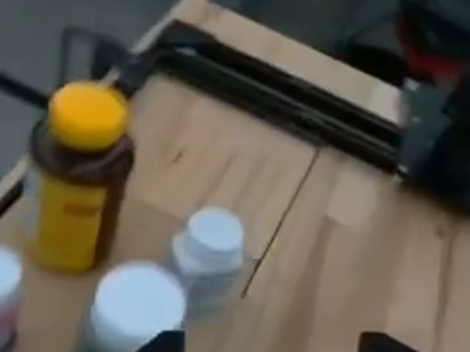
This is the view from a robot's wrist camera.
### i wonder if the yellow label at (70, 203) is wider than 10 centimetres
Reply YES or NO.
NO

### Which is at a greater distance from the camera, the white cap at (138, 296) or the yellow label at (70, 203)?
the yellow label

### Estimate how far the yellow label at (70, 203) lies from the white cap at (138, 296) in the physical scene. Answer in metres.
0.111 metres

